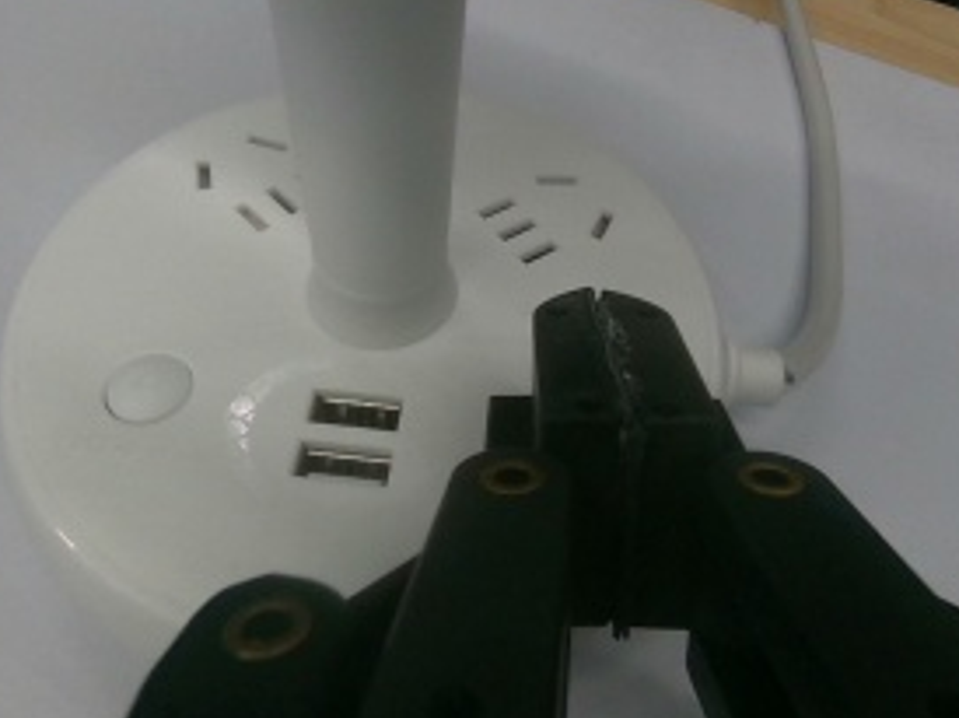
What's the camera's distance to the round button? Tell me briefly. I'd estimate 0.112 m.
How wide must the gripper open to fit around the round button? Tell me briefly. 0.013 m wide.
